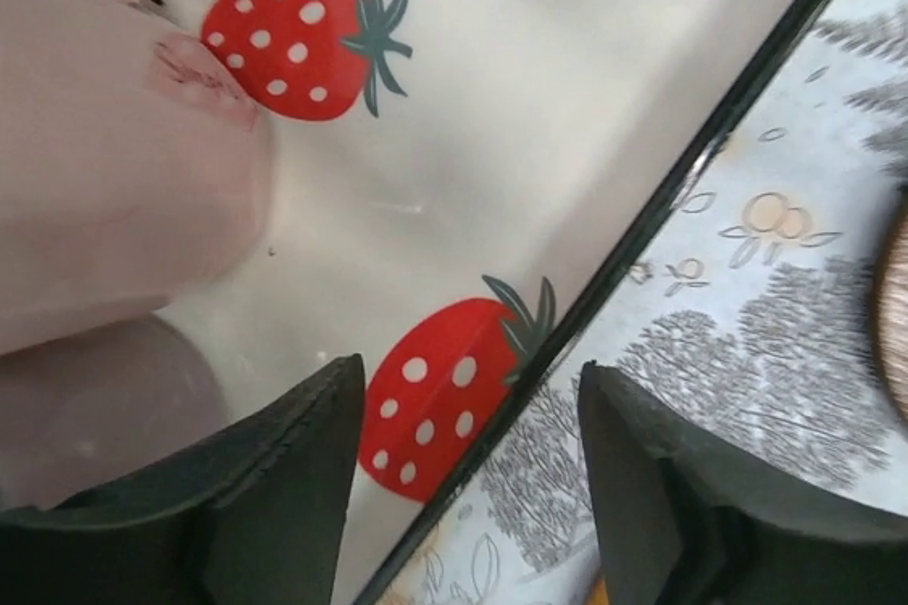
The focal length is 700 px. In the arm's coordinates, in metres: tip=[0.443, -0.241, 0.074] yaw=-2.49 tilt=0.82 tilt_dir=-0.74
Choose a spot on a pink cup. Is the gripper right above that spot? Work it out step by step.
Pink cup: pixel (31, 183)
Where the gripper would land: (505, 347)
Gap right in the image ≈ -0.058 m
Gap up in the image ≈ 0.039 m
Image right, in the arm's axes = (cos(yaw), sin(yaw)) = (cos(-2.49), sin(-2.49)) = (-0.795, -0.606)
Image up, in the arm's axes = (-sin(yaw), cos(yaw)) = (0.606, -0.795)
Move = gap right × image right + gap up × image up = -0.058 × (-0.795, -0.606) + 0.039 × (0.606, -0.795) = (0.070, 0.004) m
Target = tip + move = (0.443, -0.241) + (0.070, 0.004) = (0.513, -0.237) m
Length of the move = √(0.070² + 0.004²) = 0.070 m
Lined up (within 0.02 m)? 0.070 ≥ 0.02, so no
